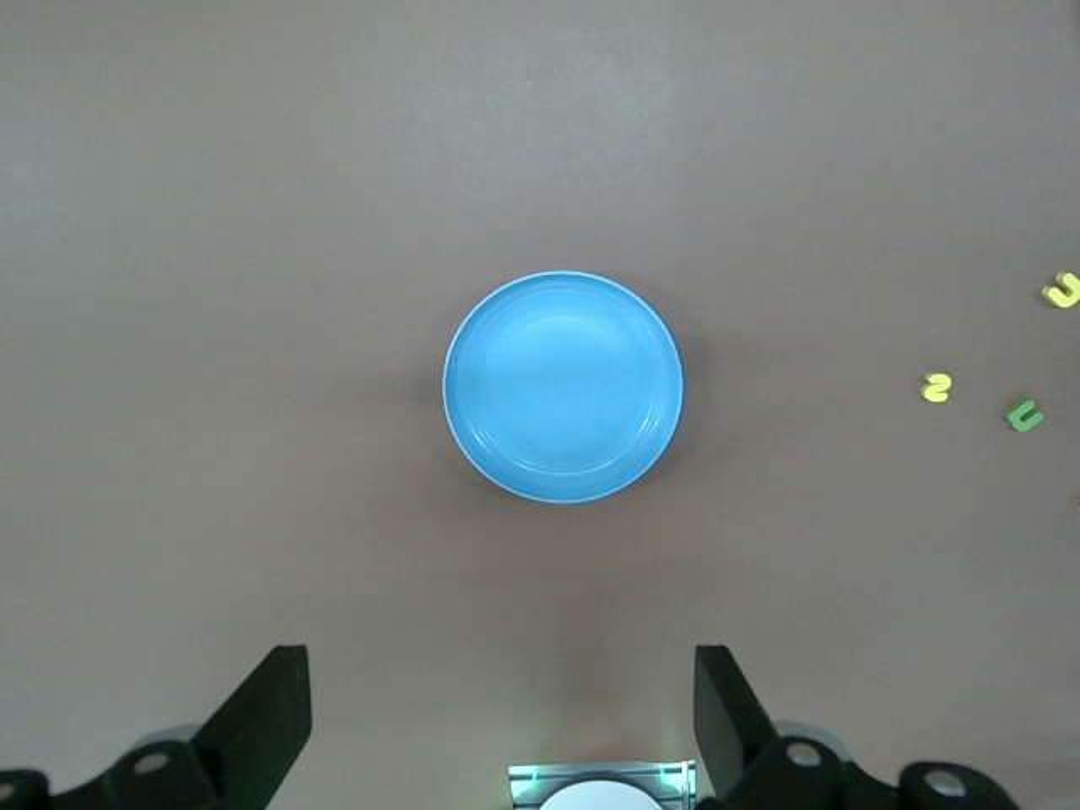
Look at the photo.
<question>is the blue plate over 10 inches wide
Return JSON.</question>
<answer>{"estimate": false}</answer>
